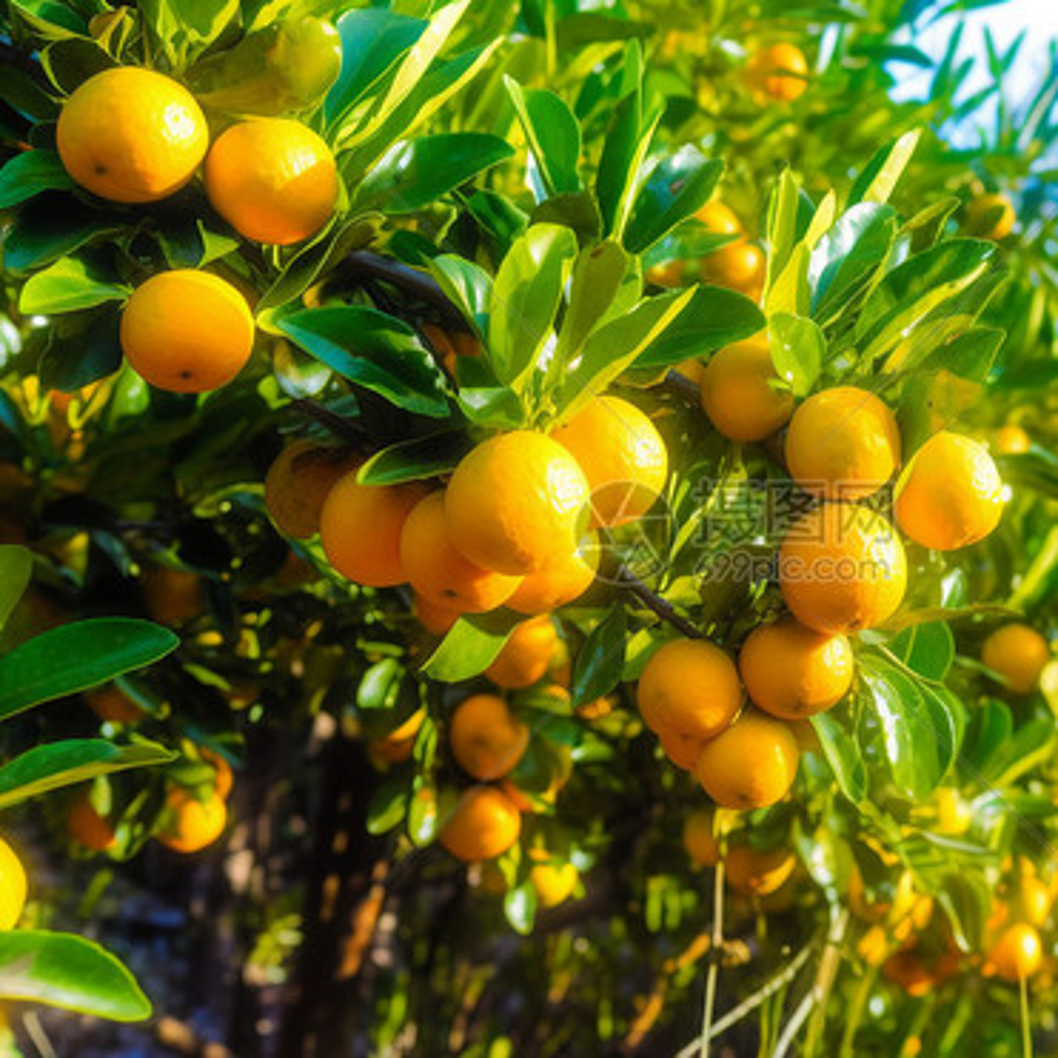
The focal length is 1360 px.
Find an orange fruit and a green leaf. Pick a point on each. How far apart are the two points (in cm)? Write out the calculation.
Orange fruit: at (132, 135), depth ≈ 49.8 cm
Green leaf: at (52, 774), depth ≈ 47.5 cm
Offset in the image plane ≈ 23.0 cm
Depth offset = 49.8 − 47.5 = 2.3 cm
Distance = √(offset in the image plane² + depth offset²) = √(23.0² + 2.3²) = 23.1 cm
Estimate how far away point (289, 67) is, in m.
0.52
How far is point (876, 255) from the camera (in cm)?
55.4
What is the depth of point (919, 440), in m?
0.53
